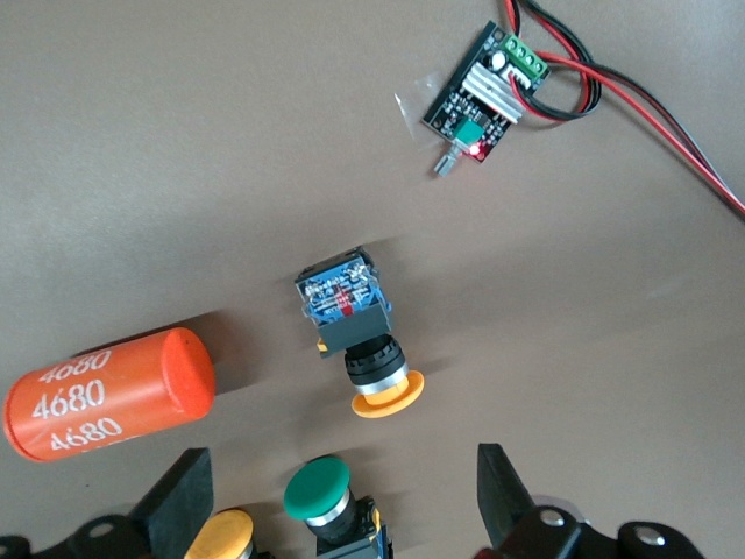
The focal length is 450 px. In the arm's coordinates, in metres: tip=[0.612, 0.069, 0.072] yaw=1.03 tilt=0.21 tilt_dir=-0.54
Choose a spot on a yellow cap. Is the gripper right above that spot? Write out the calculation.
Yellow cap: at (381, 404)
Going straight down, the gripper lands at: (354, 381)
Offset right in the image ~ 0.014 m
Offset up in the image ~ -0.013 m
Image right, in the arm's axes = (cos(yaw), sin(yaw)) = (cos(1.03), sin(1.03)) = (0.515, 0.857)
Image up, in the arm's axes = (-sin(yaw), cos(yaw)) = (-0.857, 0.515)
Move = offset right * image right + offset up * image up = 0.014 * (0.515, 0.857) + (-0.013) * (-0.857, 0.515) = (0.018, 0.005) m
New position = tip + move = (0.612, 0.069) + (0.018, 0.005) = (0.630, 0.074) m
Distance to move = sqrt(0.018**2 + 0.005**2) = 0.019 m
Lined up (within 0.02 m)? 0.019 < 0.02, so yes
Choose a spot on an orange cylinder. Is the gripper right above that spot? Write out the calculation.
Orange cylinder: at (120, 393)
Going straight down, the gripper lands at: (354, 381)
Offset right in the image ~ -0.105 m
Offset up in the image ~ 0.002 m
Image right, in the arm's axes = (cos(yaw), sin(yaw)) = (cos(1.03), sin(1.03)) = (0.515, 0.857)
Image up, in the arm's axes = (-sin(yaw), cos(yaw)) = (-0.857, 0.515)
Move = offset right * image right + offset up * image up = -0.105 * (0.515, 0.857) + 0.002 * (-0.857, 0.515) = (-0.056, -0.089) m
New position = tip + move = (0.612, 0.069) + (-0.056, -0.089) = (0.556, -0.020) m
Distance to move = sqrt((-0.056)**2 + (-0.089)**2) = 0.105 m
Lined up (within 0.02 m)? 0.105 >= 0.02, so no
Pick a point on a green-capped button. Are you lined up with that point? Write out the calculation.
Green-capped button: at (317, 488)
Going straight down, the gripper lands at: (354, 381)
Offset right in the image ~ -0.021 m
Offset up in the image ~ -0.068 m
Image right, in the arm's axes = (cos(yaw), sin(yaw)) = (cos(1.03), sin(1.03)) = (0.515, 0.857)
Image up, in the arm's axes = (-sin(yaw), cos(yaw)) = (-0.857, 0.515)
Move = offset right * image right + offset up * image up = -0.021 * (0.515, 0.857) + (-0.068) * (-0.857, 0.515) = (0.047, -0.053) m
New position = tip + move = (0.612, 0.069) + (0.047, -0.053) = (0.659, 0.016) m
Distance to move = sqrt(0.047**2 + (-0.053)**2) = 0.071 m
Lined up (within 0.02 m)? 0.071 >= 0.02, so no
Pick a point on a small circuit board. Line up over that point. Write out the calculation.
Small circuit board: at (474, 110)
Going straight down, the gripper lands at: (354, 381)
Offset right in the image ~ 0.057 m
Offset up in the image ~ 0.123 m
Image right, in the arm's axes = (cos(yaw), sin(yaw)) = (cos(1.03), sin(1.03)) = (0.515, 0.857)
Image up, in the arm's axes = (-sin(yaw), cos(yaw)) = (-0.857, 0.515)
Move = offset right * image right + offset up * image up = 0.057 * (0.515, 0.857) + 0.123 * (-0.857, 0.515) = (-0.076, 0.112) m
New position = tip + move = (0.612, 0.069) + (-0.076, 0.112) = (0.536, 0.181) m
Distance to move = sqrt((-0.076)**2 + 0.112**2) = 0.135 m
Already lined up (within 0.02 m)? 0.135 >= 0.02, so no
